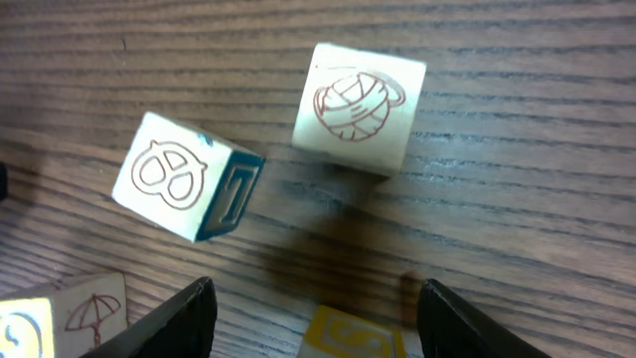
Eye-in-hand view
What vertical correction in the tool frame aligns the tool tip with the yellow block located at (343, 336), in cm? Down by 1.2 cm.
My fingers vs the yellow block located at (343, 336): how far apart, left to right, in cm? Right by 0.9 cm.
